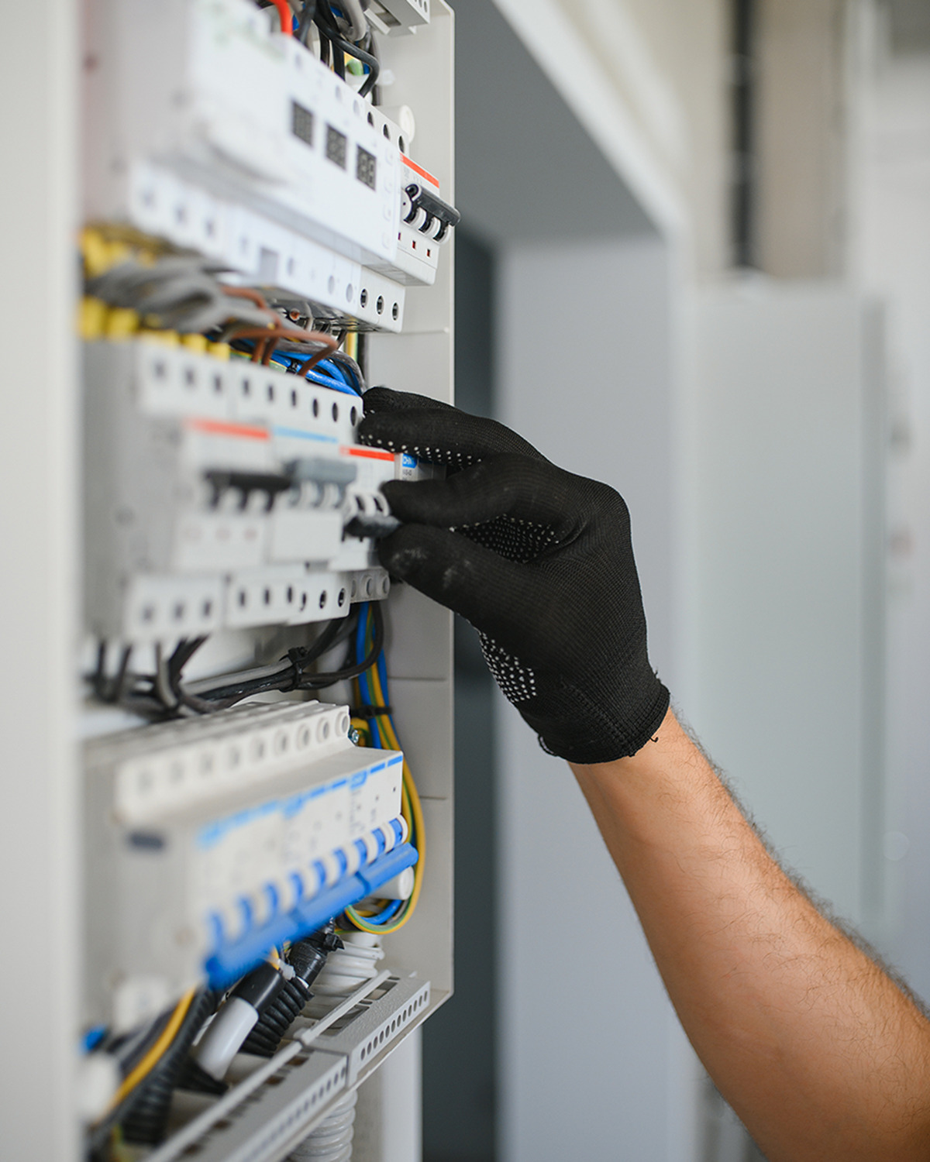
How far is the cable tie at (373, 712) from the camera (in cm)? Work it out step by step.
Edges: (349, 712), (390, 713)
Physical size ≈ 3.0 cm
Size in the image = √((390 − 349)² + (713 − 712)²) = 41 px
Focal length ≈ 890 px
Distance from the camera = focal length × physical size / size in the image = 890 × 3.0 / 41 = 65.1 cm
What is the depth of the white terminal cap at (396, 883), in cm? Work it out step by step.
Edges: (370, 896), (412, 867)
Physical size ≈ 3.5 cm
Size in the image = √((412 − 370)² + (896 − 867)²) = 51 px
Distance from the camera = focal length × physical size / size in the image = 890 × 3.5 / 51 = 61.1 cm
